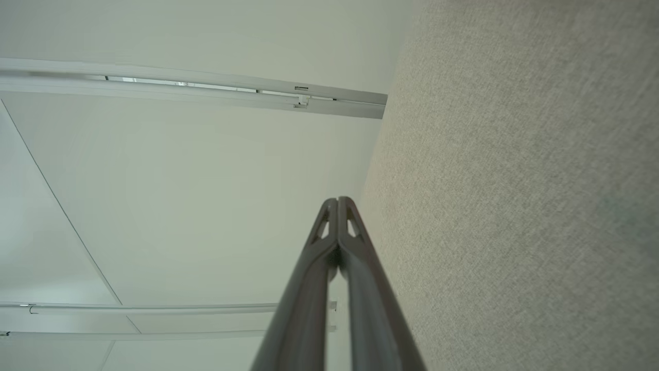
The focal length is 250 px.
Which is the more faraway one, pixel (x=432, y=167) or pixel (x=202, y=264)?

pixel (x=202, y=264)

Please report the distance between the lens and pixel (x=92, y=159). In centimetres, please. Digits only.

70.6

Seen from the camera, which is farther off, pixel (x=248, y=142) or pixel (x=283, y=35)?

pixel (x=248, y=142)

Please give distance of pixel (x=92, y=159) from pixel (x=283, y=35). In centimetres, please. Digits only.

64.9

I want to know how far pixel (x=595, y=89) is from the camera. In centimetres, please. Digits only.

11.7

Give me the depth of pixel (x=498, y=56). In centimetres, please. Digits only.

17.7

